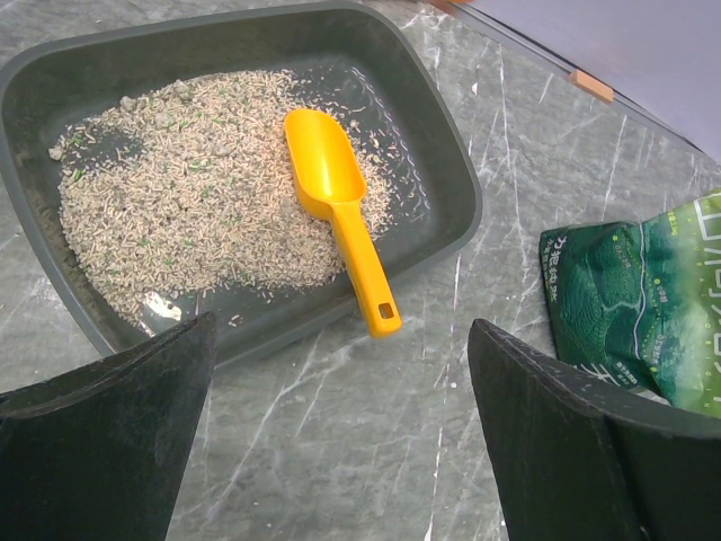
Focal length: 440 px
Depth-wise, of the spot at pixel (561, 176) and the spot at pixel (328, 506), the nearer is the spot at pixel (328, 506).
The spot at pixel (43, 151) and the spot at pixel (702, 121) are 35.4 inches apart.
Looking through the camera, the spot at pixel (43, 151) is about 13.0 inches away.
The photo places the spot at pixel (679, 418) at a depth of 2.7 inches.
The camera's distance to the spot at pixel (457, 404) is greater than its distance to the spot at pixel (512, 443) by 13.0 inches.
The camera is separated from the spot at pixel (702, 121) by 28.0 inches.
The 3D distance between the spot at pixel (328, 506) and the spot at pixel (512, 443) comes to 12.1 inches.
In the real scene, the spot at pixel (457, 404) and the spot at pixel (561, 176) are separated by 13.1 inches, point to point.
